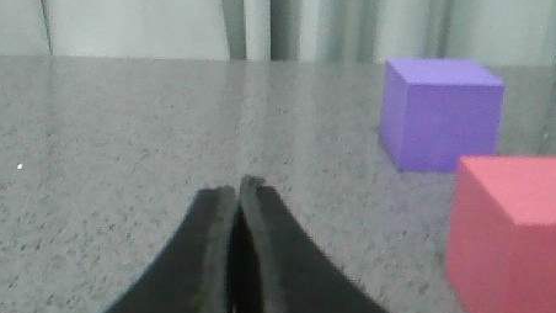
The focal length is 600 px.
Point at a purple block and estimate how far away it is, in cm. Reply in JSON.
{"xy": [443, 102], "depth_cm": 38.5}
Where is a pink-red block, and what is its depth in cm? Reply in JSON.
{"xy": [538, 224], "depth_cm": 22.5}
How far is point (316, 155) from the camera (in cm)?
42.2
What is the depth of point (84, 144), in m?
0.434
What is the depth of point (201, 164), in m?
0.407
